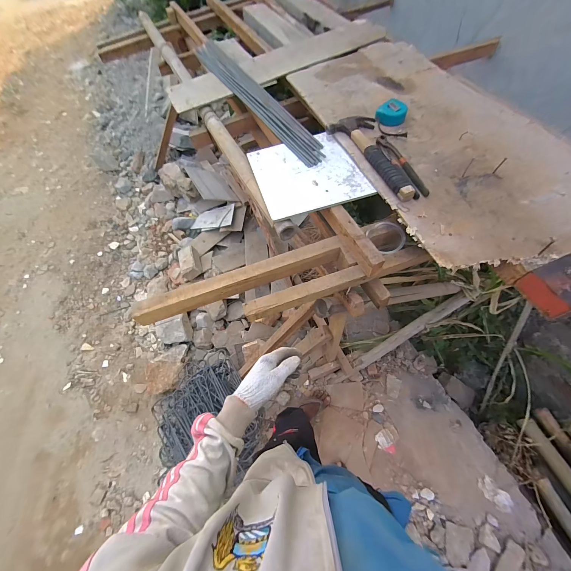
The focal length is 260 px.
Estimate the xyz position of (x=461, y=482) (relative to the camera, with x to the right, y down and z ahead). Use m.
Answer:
(0.769, 0.861, 1.133)

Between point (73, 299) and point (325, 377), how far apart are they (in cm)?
174.4

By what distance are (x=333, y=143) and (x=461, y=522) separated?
152.7 centimetres

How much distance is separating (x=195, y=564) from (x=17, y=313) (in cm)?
235.1

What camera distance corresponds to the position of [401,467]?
3.894 feet

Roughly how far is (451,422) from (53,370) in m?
2.172

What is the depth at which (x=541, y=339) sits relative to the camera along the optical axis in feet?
4.561

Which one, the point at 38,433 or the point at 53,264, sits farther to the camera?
the point at 53,264

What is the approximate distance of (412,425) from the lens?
126.2cm

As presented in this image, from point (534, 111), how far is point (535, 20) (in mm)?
323

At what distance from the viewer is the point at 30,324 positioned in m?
1.683

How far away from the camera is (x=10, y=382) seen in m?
1.484

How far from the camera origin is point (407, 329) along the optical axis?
1.227m

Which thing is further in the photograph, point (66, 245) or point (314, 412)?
point (66, 245)

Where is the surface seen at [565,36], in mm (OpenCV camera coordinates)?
(996, -886, 923)

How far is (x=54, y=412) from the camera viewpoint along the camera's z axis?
1386mm

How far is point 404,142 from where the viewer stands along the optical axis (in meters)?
0.708

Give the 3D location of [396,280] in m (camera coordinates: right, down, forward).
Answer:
(0.581, -0.025, 1.356)

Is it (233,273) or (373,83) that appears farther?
(373,83)

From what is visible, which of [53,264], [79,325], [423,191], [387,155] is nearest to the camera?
[423,191]

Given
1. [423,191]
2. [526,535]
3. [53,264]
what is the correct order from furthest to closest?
[53,264], [526,535], [423,191]

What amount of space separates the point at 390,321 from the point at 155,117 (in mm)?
2530

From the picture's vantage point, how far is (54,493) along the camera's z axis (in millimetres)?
1182
